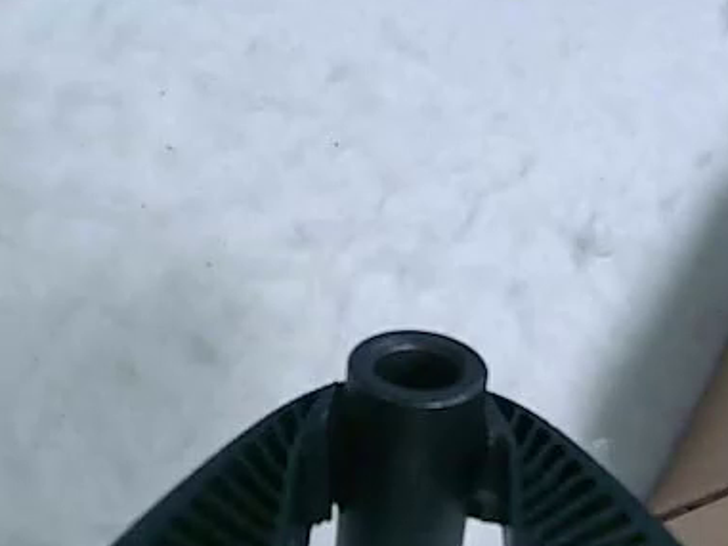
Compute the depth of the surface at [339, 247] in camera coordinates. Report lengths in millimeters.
approximately 236 millimeters
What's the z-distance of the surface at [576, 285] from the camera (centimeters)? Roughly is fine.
approximately 25 centimeters
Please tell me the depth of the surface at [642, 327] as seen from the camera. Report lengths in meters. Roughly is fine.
approximately 0.24 meters
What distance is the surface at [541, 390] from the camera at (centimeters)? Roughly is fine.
approximately 23 centimeters
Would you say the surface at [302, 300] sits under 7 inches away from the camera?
nope
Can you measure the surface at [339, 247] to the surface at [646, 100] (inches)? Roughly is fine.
approximately 5 inches
